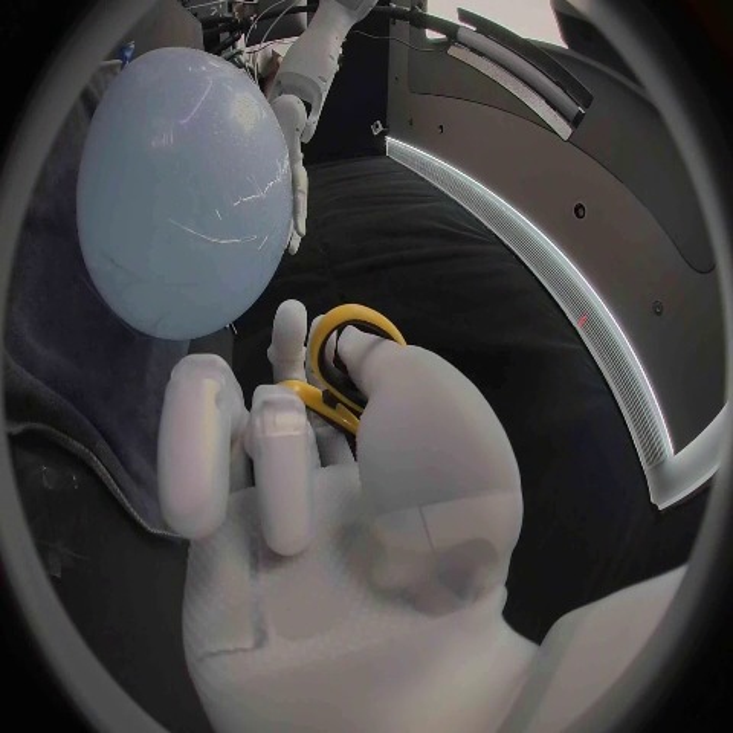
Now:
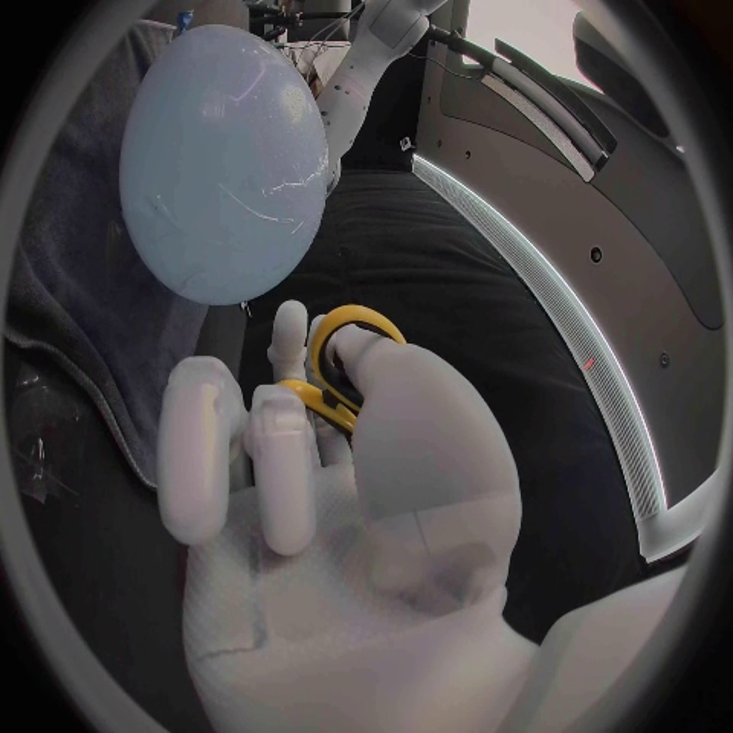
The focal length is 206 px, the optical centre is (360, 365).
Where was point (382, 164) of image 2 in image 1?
[355, 151]
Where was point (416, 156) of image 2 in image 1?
[388, 138]
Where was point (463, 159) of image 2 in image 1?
[436, 134]
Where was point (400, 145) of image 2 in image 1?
[372, 130]
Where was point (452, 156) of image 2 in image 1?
[425, 133]
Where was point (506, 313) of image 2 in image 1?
[494, 282]
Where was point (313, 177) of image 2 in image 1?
[273, 185]
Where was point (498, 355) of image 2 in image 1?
[491, 325]
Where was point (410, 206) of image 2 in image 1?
[387, 190]
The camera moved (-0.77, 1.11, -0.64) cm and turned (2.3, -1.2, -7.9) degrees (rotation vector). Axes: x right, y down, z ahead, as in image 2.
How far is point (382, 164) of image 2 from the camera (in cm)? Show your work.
Match in image 1: (355, 151)
Lens distortion: small
Corrected for the turn = (355, 151) rotated by (-2.3, 1.2, 7.9) degrees = (387, 169)
Shift in x = 387 - 382 = 5 px, too small to triangulate
Estimated depth ≈ 207.0 cm
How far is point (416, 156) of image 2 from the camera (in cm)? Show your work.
Match in image 1: (388, 138)
Lens distortion: too large to triangulate
Estimated depth ≈ 208.6 cm
